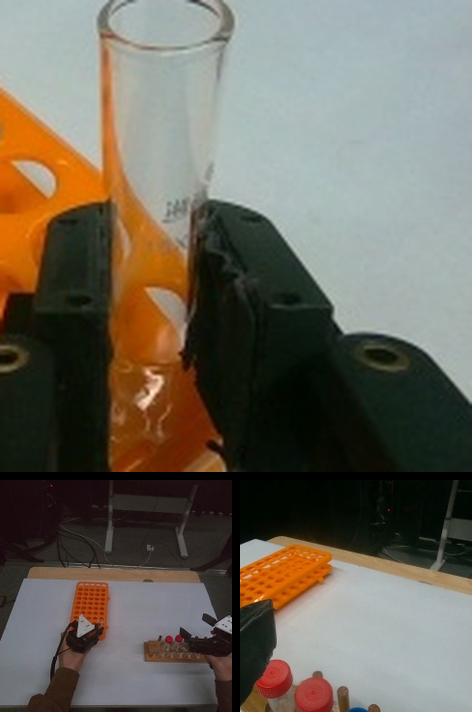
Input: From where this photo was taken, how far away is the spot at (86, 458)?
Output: 3.1 inches.
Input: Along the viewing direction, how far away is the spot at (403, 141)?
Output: 9.3 inches.
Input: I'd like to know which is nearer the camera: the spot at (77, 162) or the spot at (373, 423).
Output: The spot at (373, 423).
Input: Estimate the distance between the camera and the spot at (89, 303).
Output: 2.9 inches.
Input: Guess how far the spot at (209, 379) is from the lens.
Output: 3.5 inches.
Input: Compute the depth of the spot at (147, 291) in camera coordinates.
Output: 3.4 inches.
